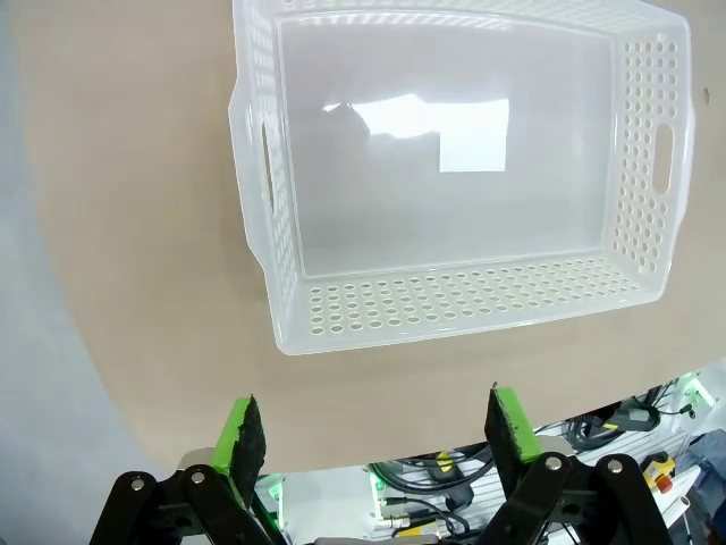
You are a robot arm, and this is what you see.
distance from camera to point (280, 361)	12.9 inches
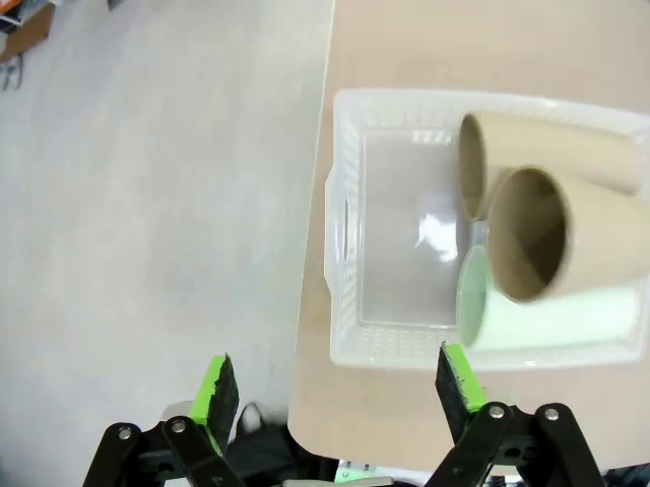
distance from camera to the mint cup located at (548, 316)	9.3 inches
